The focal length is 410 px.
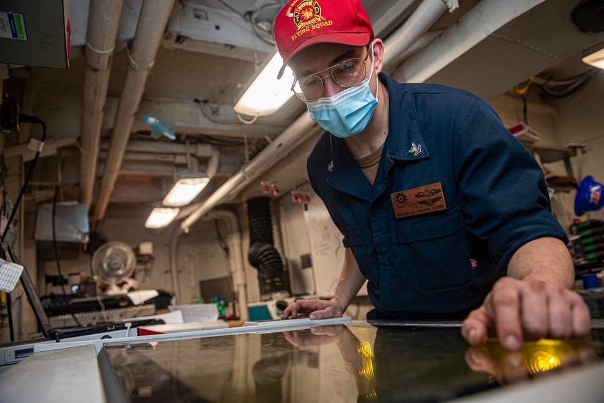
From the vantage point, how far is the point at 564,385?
11.3 inches

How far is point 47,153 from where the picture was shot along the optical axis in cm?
350

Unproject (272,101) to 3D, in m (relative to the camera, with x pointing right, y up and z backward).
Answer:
(-0.21, 0.71, -2.92)

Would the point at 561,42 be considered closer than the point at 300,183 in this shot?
Yes

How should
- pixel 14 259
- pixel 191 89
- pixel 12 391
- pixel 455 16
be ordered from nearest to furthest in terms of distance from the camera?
pixel 12 391, pixel 14 259, pixel 455 16, pixel 191 89

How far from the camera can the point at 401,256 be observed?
114 centimetres

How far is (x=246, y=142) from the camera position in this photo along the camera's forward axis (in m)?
4.52

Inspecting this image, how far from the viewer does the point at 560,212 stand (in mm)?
4195

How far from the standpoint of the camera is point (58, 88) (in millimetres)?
3621

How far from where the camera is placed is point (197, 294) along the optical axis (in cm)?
794

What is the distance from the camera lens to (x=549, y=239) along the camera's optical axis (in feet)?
2.52

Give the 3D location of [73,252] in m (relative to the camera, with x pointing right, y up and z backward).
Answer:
(-3.12, -0.70, -5.61)

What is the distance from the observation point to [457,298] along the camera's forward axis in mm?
1084

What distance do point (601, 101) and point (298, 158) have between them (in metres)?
3.30

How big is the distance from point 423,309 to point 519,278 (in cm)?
41

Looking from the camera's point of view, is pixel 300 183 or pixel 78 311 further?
pixel 300 183

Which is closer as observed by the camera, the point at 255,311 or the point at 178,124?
the point at 178,124

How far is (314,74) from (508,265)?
76cm

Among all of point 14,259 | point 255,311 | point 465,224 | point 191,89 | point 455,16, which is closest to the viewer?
point 465,224

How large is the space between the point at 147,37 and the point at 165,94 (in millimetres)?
1736

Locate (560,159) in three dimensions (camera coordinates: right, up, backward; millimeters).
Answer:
(2716, 440, -4297)

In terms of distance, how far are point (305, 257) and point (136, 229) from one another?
3622 millimetres

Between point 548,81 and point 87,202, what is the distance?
552 cm
